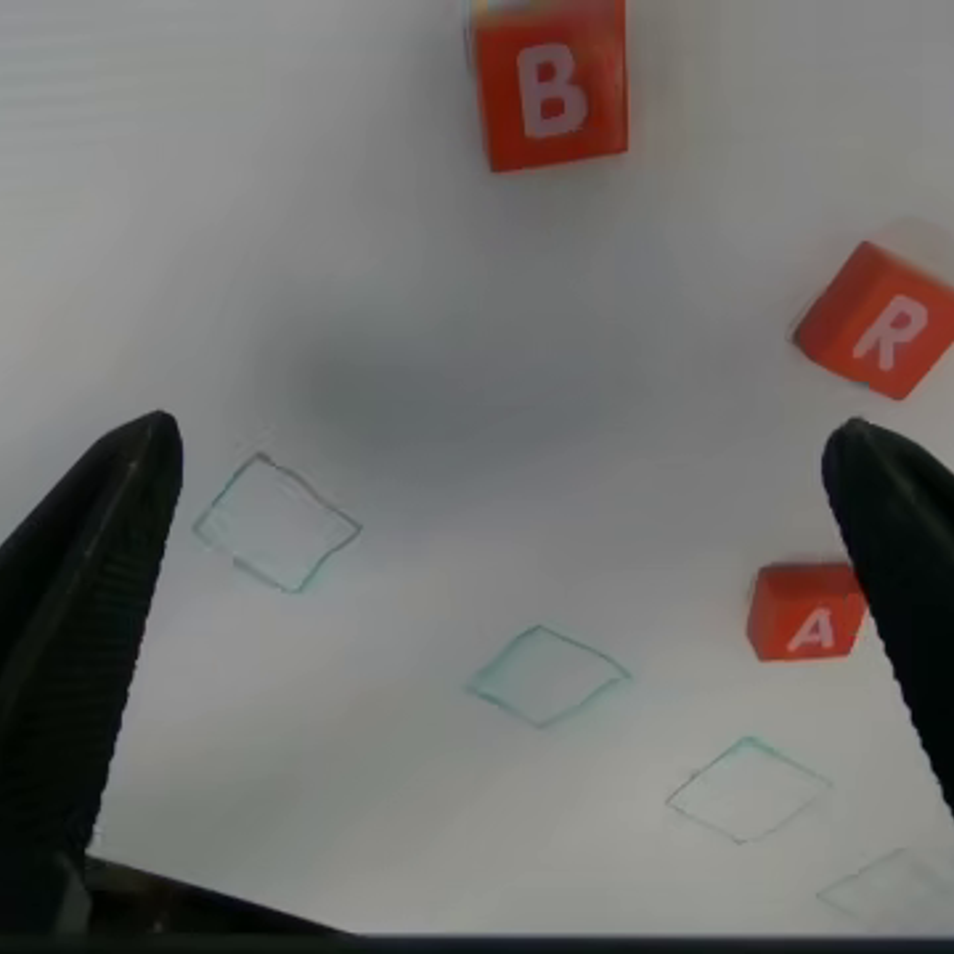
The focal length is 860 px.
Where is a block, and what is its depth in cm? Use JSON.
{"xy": [889, 316], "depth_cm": 20.5}
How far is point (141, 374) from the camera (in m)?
0.22
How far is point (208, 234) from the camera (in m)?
0.20
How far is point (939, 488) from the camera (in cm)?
10.9
